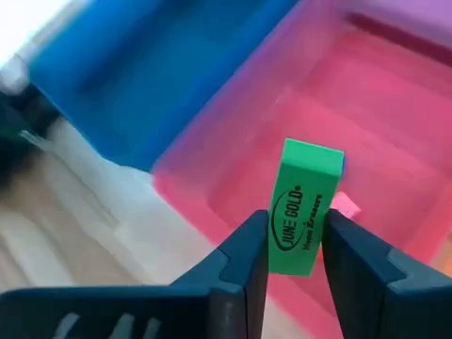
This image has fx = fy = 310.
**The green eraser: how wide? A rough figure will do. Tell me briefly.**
Approximately 17 millimeters.

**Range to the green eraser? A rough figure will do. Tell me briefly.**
95 millimeters from the camera.

